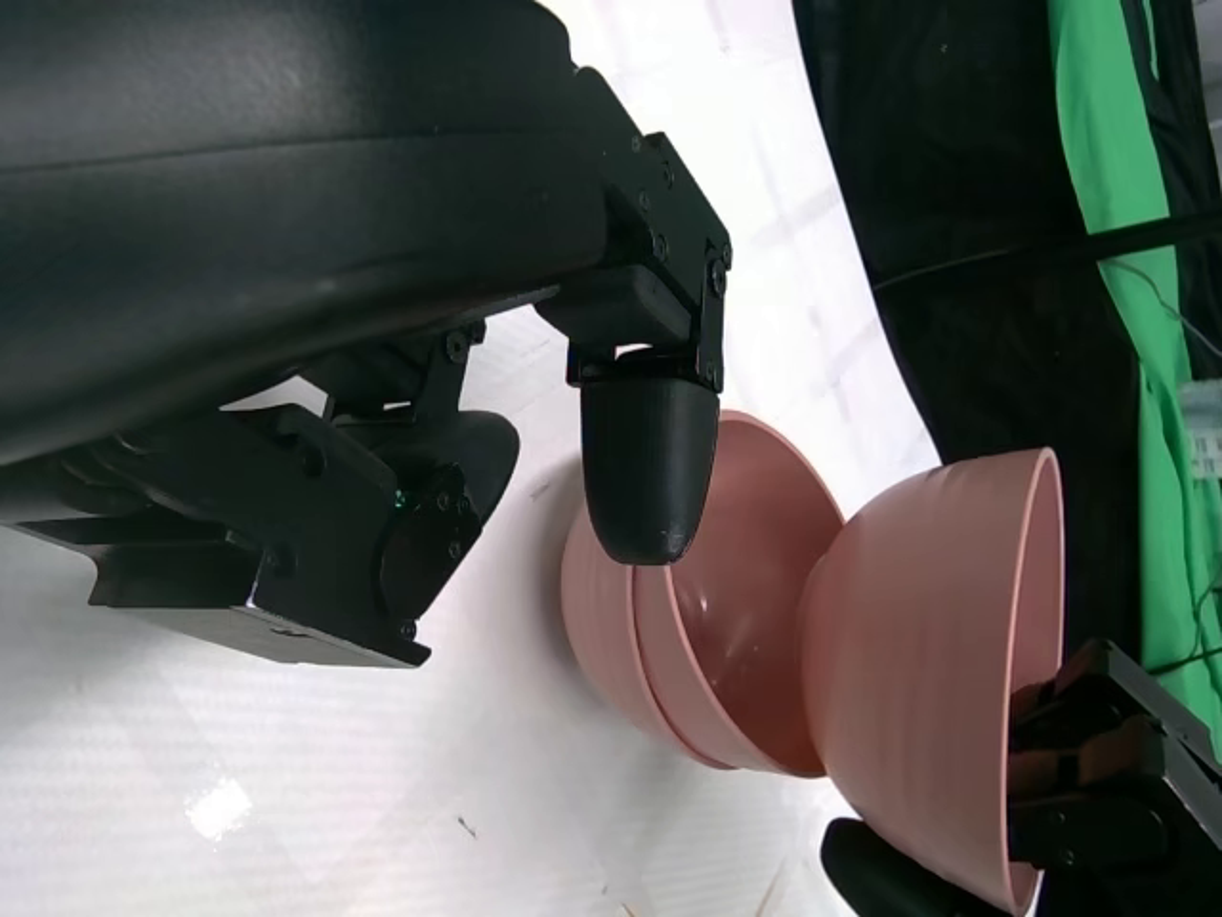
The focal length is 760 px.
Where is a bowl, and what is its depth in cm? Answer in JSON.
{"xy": [718, 619], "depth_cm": 31.2}
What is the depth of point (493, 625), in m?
0.255
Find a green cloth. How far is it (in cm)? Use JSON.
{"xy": [1104, 125], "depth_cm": 66.6}
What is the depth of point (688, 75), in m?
0.386
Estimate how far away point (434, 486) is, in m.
0.118
